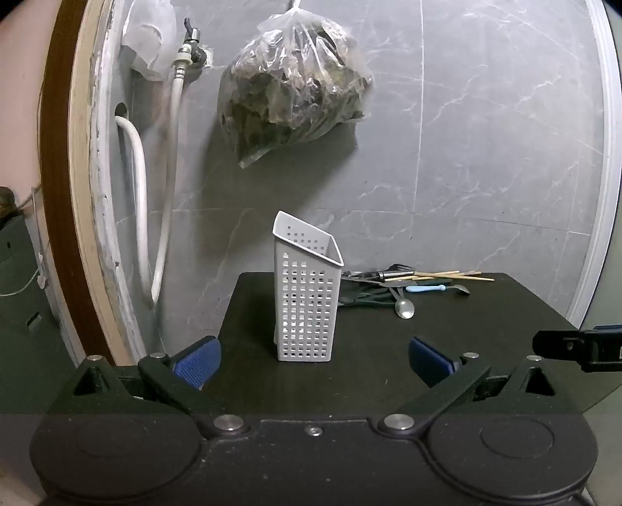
The point at (199, 248) and the point at (295, 318) differ in depth, and the closer of them is the point at (295, 318).
Relative to the camera, the point at (125, 299) sits at a depth of 52.7 centimetres.
In the comparison between the point at (215, 95) and the point at (133, 357), the closer to the camera is the point at (215, 95).
The straight-line distance between the point at (199, 248) and the point at (283, 101) is 36.7 centimetres.
A straight line from the point at (346, 224) to the point at (215, 95) would be 37.9 centimetres long.
